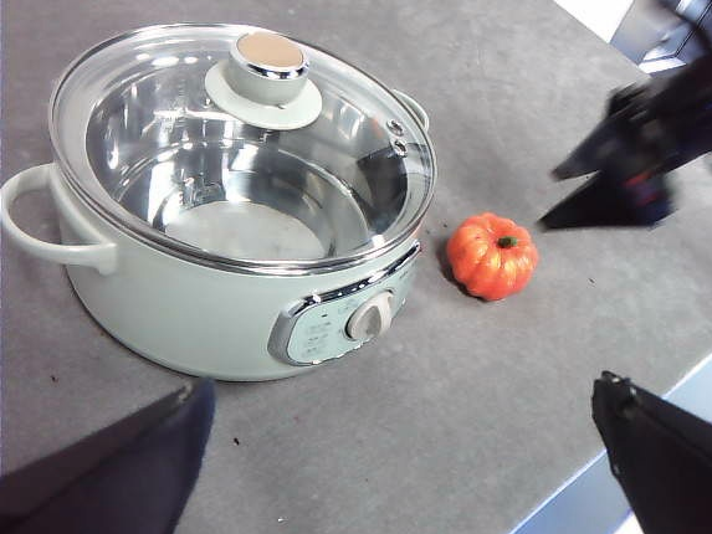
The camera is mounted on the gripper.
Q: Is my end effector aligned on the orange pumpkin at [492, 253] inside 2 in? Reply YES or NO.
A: NO
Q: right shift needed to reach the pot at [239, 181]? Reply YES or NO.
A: NO
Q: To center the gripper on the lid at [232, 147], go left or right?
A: left
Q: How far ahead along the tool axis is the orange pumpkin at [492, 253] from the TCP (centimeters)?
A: around 36.6 cm
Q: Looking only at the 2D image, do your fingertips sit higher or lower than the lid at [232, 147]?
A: lower
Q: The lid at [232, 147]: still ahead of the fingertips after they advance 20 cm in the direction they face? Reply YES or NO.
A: YES
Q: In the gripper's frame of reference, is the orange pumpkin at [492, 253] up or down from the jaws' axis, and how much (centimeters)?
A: down: 8.4 cm
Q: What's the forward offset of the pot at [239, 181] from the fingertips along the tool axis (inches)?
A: around 14.2 in
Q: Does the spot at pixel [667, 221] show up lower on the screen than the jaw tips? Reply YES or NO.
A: NO
